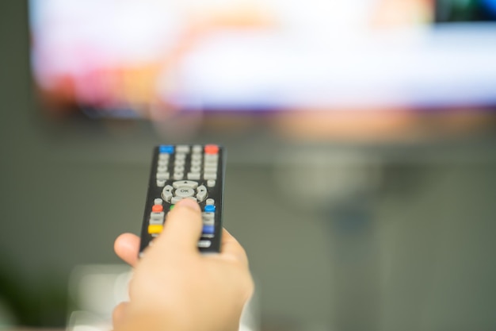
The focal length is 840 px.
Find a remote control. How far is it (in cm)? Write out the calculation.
Pixel: (185, 184)
Edge pixels: (141, 255), (195, 144)
Apparent size = √((195 − 141)² + (255 − 144)²) = 123 px
Actual size ≈ 7.9 cm
Depth = focal length × actual size / apparent size = 840 × 7.9 / 123 = 54.0 cm
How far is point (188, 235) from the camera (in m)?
0.465
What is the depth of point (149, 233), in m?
0.499
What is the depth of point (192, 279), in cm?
44.8
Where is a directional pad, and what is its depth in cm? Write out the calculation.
Pixel: (184, 191)
Edge pixels: (162, 192), (207, 190)
Apparent size = √((207 − 162)² + (192 − 190)²) = 45 px
Actual size ≈ 2.9 cm
Depth = focal length × actual size / apparent size = 840 × 2.9 / 45 = 54.1 cm
